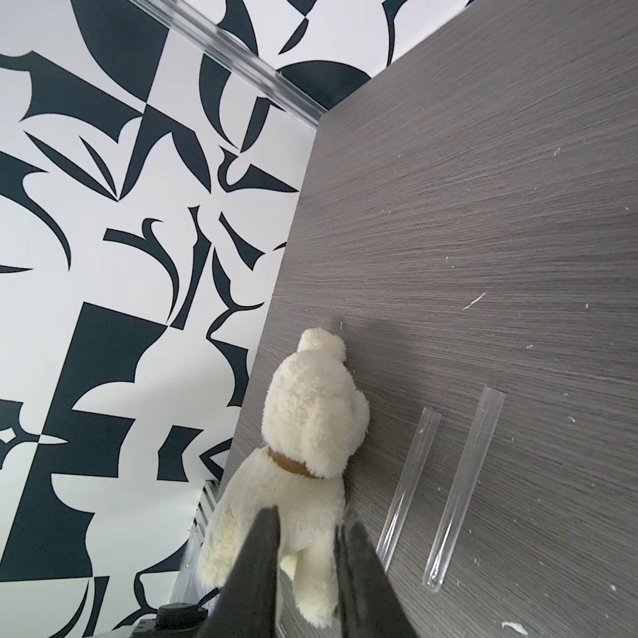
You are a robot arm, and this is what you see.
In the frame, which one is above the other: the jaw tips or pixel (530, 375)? pixel (530, 375)
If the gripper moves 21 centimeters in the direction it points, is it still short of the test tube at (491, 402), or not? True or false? false
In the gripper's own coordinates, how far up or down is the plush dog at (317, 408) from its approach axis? down 11.3 centimeters
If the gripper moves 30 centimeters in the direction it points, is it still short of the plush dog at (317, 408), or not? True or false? false
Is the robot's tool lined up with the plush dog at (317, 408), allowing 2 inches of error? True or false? false
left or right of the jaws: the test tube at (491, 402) right
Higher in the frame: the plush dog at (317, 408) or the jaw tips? the plush dog at (317, 408)
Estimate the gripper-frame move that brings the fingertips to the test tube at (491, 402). right 13.0 centimeters; down 8.6 centimeters; forward 15.8 centimeters
